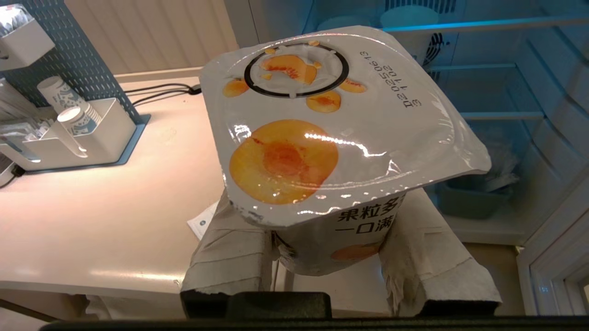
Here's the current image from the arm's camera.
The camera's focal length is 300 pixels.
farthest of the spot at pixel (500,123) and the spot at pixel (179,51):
the spot at pixel (179,51)
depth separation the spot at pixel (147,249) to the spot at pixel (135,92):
0.405 metres
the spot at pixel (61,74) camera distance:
0.733 metres
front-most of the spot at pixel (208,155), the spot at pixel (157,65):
the spot at pixel (208,155)
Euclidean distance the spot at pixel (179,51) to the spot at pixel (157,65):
0.113 metres
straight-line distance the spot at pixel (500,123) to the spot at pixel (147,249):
0.628 metres
